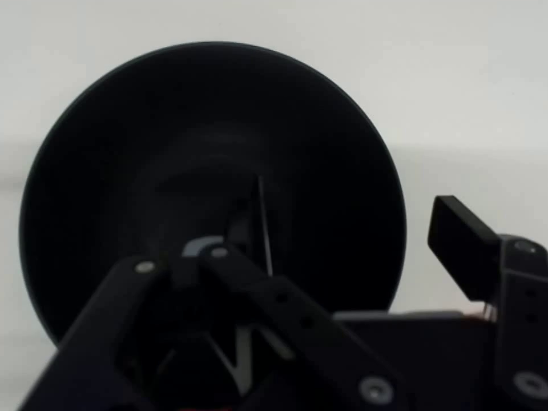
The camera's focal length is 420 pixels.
Prompt: Which of the surface at (51,151) or the surface at (468,308) is the shorter distance from the camera? Answer in JSON.
Response: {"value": "surface at (51,151)"}

Prompt: Which of the surface at (353,357) or the surface at (197,93) is the shorter distance from the camera? Answer in JSON.
Response: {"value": "surface at (353,357)"}

Prompt: Which of the surface at (479,19) or the surface at (213,153) is the shorter distance from the camera? Answer in JSON.
Response: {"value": "surface at (213,153)"}

Prompt: i need the depth for the surface at (459,137)
Answer in centimetres. Answer in JSON.
Response: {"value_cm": 32.8}

